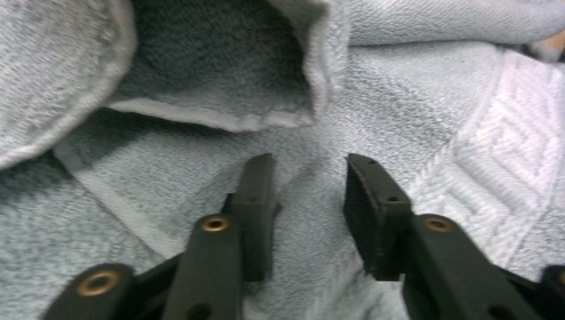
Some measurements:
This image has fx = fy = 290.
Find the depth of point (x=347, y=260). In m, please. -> 0.096
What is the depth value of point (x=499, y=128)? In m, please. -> 0.177
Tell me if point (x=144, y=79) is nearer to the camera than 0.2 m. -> yep
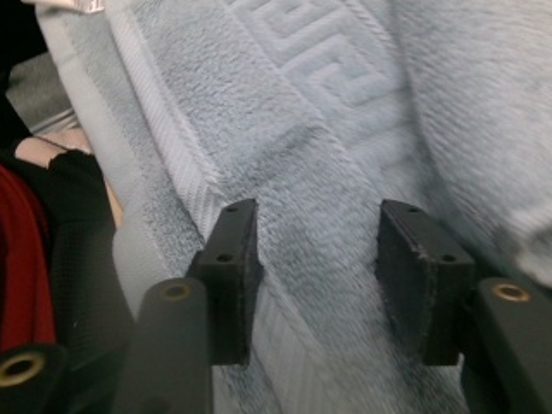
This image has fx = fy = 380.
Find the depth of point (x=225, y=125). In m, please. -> 0.164
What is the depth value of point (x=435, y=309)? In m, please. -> 0.074
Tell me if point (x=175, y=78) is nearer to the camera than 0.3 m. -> yep
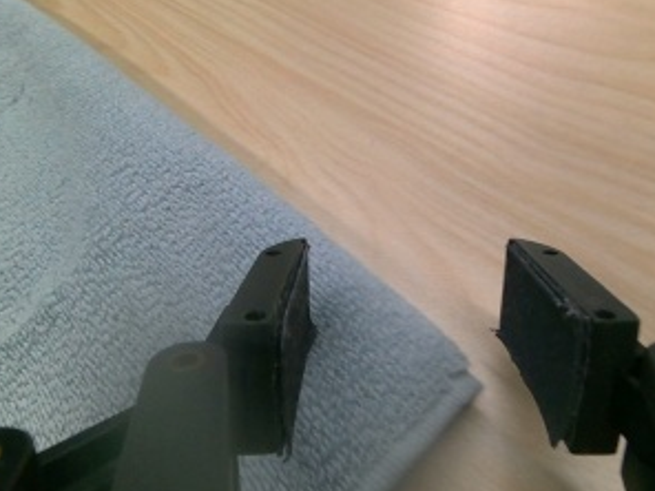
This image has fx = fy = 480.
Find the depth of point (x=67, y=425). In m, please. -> 0.116
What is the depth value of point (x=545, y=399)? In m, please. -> 0.080
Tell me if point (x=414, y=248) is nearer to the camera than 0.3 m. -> yep
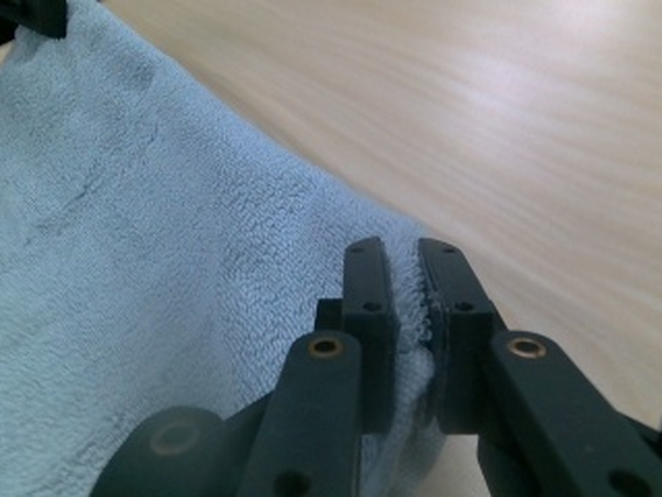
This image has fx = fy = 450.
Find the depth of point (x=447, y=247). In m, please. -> 0.102
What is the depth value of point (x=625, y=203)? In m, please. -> 0.187
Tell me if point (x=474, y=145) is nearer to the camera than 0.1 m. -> nope
